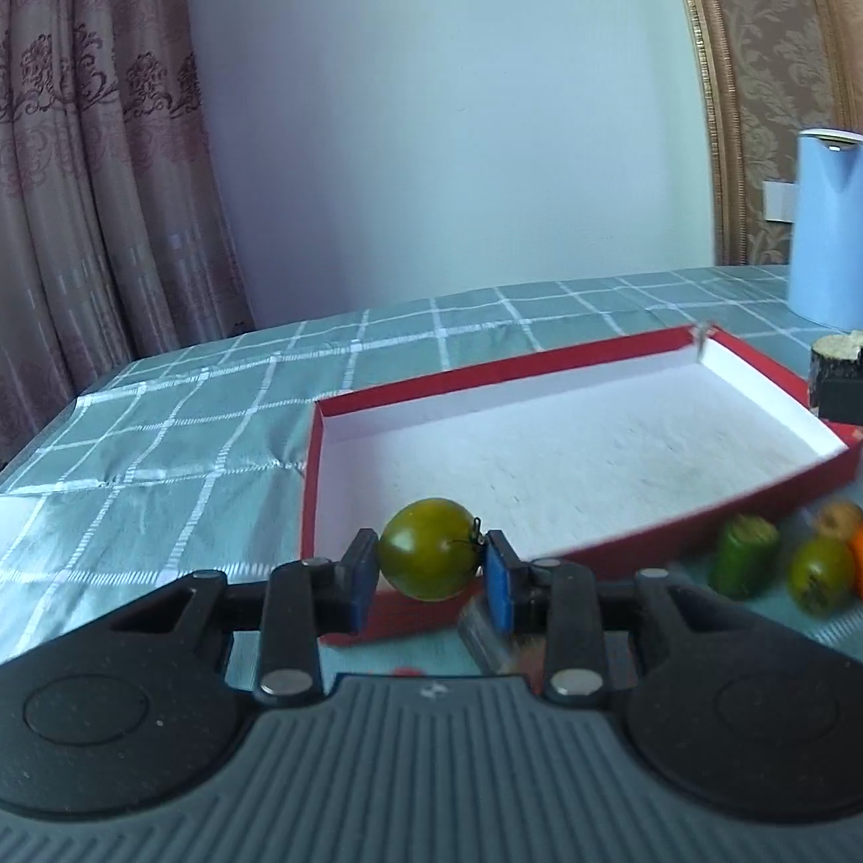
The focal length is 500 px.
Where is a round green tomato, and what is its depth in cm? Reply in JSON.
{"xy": [431, 548], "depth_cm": 13.8}
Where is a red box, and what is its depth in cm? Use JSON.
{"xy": [580, 457], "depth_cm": 28.9}
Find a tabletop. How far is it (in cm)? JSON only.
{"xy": [182, 431], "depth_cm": 40.7}
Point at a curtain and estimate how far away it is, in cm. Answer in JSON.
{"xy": [49, 198], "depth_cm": 61.1}
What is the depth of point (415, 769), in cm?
4.6
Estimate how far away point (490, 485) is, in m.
0.278
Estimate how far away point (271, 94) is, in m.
1.003
